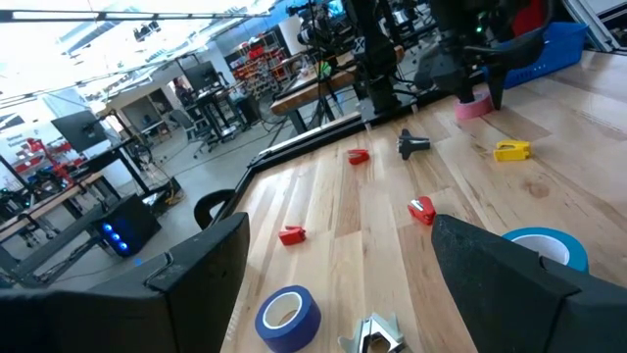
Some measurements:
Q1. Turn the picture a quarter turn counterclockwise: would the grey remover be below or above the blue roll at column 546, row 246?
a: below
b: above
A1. a

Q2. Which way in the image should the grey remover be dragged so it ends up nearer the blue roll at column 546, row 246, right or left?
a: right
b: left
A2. a

